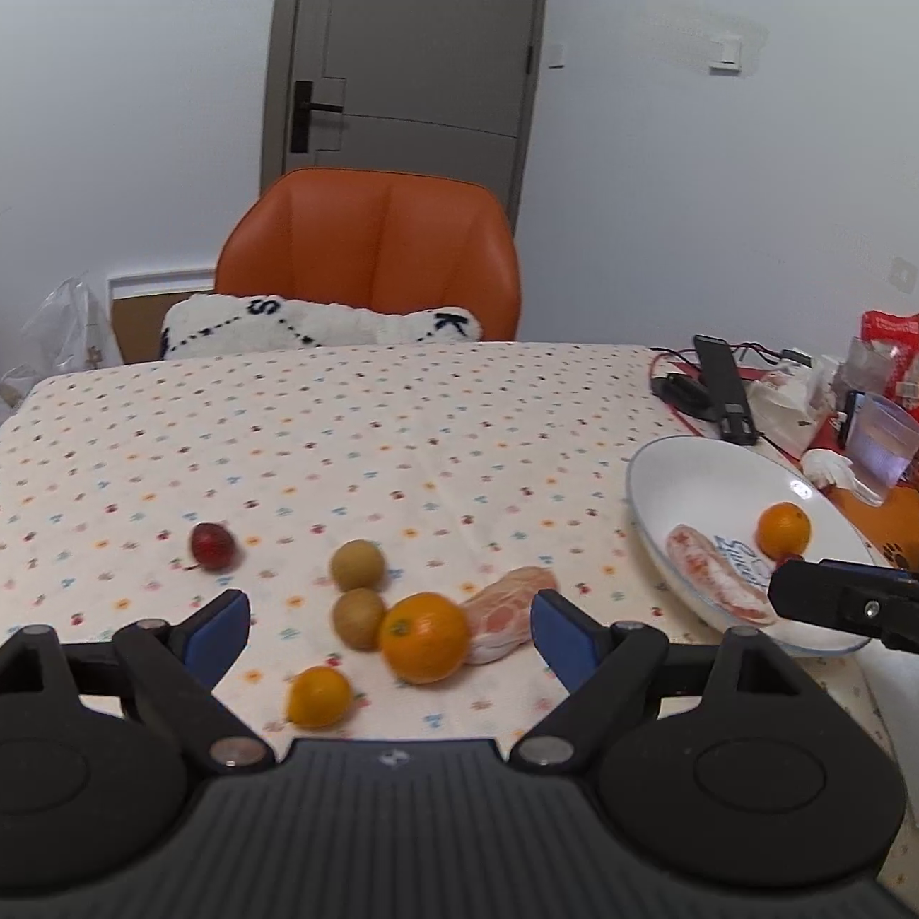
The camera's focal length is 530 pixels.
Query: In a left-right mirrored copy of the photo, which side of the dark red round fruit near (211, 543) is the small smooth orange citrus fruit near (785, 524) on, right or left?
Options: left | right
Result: left
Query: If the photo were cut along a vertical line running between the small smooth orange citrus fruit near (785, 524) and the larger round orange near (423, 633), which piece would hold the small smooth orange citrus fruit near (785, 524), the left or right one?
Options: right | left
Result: right
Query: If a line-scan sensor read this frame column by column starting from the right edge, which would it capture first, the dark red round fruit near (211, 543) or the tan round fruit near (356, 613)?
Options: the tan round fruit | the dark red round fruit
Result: the tan round fruit
